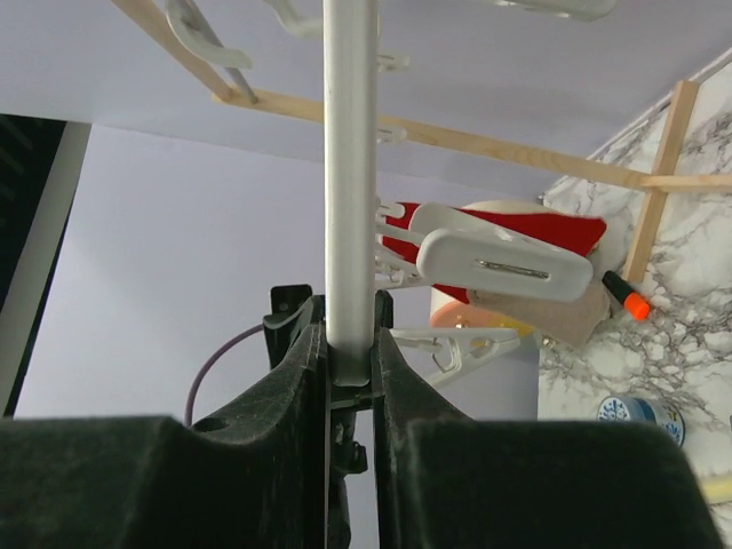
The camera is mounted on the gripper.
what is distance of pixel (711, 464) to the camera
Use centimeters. about 48.4 cm
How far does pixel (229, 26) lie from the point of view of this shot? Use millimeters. about 558 mm
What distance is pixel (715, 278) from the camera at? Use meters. about 0.514 m
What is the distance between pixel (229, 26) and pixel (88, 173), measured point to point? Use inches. about 19.1 in
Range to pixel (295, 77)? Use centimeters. about 64.9 cm
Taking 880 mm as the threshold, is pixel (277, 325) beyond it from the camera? no
